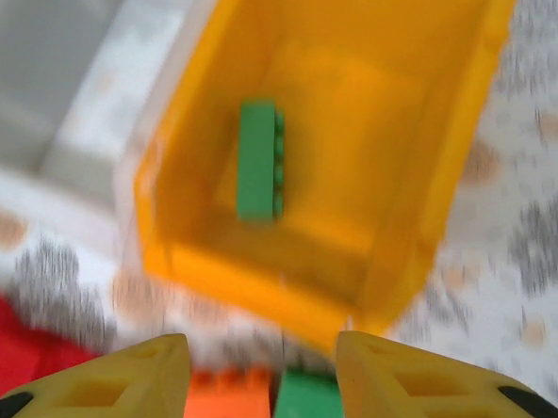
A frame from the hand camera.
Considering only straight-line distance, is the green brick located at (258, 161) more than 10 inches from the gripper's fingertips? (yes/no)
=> no
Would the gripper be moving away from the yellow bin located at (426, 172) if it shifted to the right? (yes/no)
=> no
